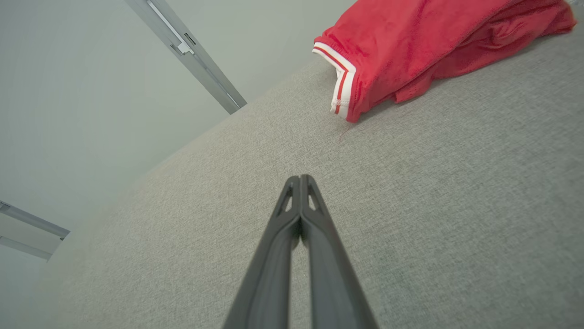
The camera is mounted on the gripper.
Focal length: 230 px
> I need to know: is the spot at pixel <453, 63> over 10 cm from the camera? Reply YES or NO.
YES
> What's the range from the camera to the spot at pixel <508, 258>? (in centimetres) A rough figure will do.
It's roughly 12 cm from the lens.
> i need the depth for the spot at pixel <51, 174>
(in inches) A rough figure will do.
Close to 28 in.
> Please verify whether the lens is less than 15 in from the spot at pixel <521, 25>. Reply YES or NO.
YES
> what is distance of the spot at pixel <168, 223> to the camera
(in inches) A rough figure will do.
Somewhere near 12 in.
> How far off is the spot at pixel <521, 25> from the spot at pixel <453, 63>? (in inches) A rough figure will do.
Best guess: 2 in.
